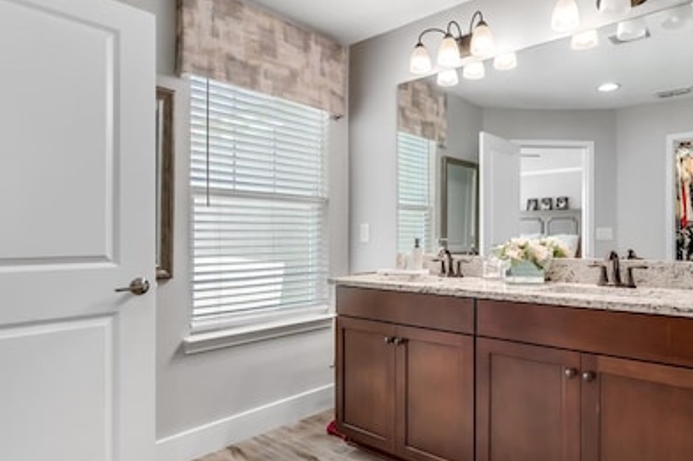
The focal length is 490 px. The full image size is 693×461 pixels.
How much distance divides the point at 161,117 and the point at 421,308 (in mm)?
1559

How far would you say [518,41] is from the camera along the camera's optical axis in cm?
246

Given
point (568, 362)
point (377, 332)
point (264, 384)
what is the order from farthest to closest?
point (264, 384) → point (377, 332) → point (568, 362)

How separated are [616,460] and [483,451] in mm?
536

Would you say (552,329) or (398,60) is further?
(398,60)

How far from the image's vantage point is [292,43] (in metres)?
3.00

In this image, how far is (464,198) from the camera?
2706 millimetres

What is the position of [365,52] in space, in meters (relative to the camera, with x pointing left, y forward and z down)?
(-0.14, 3.27, -1.16)

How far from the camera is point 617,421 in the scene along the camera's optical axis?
1.55 meters

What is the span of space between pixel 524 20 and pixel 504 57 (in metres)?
0.20

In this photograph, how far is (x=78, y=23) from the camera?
202 centimetres

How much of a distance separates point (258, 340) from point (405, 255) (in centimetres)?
99

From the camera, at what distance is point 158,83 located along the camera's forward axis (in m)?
2.53

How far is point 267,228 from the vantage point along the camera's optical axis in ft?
9.76

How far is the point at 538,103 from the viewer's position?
241 centimetres

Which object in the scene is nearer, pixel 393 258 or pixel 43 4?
pixel 43 4

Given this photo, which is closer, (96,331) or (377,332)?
(96,331)

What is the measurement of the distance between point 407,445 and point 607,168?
5.21ft

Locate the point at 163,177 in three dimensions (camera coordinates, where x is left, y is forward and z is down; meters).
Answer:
(0.87, 2.54, -0.25)

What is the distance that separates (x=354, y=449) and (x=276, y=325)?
32.8 inches

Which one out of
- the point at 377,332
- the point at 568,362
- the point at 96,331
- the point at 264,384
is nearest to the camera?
the point at 568,362

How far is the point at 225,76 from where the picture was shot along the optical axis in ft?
8.81

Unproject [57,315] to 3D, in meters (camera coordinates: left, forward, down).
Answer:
(1.03, 1.94, 0.31)
